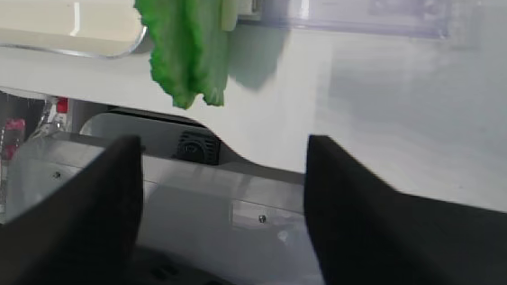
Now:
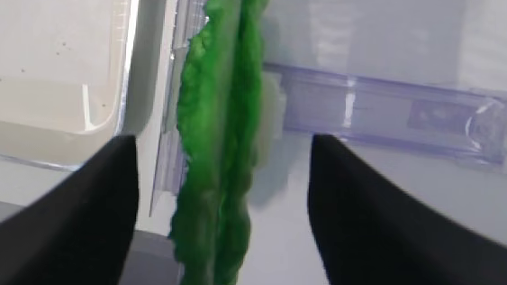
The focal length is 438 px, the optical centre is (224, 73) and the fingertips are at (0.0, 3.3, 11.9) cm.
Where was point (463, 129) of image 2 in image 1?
[414, 11]
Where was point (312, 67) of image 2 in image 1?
out of view
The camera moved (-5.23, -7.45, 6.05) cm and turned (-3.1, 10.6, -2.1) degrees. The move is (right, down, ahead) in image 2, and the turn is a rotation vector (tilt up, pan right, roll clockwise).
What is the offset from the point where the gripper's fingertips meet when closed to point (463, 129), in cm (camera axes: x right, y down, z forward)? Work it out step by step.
Same point in image 1: (414, 11)
Lens distortion: small
With the camera's turn undone = (414, 11) rotated by (3.1, -10.6, 2.1) degrees = (327, -4)
Disparity in x = 327 - 463 = -136 px
Pixels from centre = 327 - 224 = 103 px
Depth = (focal length × move right - pixels from centre × move ahead) / disparity = (438 × (-5.23) - 103 × 6.05) / (-136) = (-2290.74 - 623.15) / (-136) = -2913.89 / (-136) = 21.4 cm
Right of the camera ≈ 11.5 cm
Down from the camera ≈ 2.7 cm
Offset = (right, down, depth) - fingertips = (11.5, 2.7, 21.4) - (0.0, 3.3, 11.9) = (11.5, -0.6, 9.5) cm
Between the fingers? no
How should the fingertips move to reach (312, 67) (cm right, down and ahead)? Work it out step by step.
Same point in image 1: out of view, so can't triangulate
Estimated depth ≈ 21.8 cm
Right of the camera = (x - centre x) × depth / focal length = (312 - 224) × 21.8 / 438 = 4.4 cm
Down from the camera = (y - centre y) × depth / focal length = (67 - 73) × 21.8 / 438 = -0.3 cm
Offset = (right, down, depth) - fingertips = (4.4, -0.3, 21.8) - (0.0, 3.3, 11.9) = (4.4, -3.6, 9.9) cm
Between the fingers? no
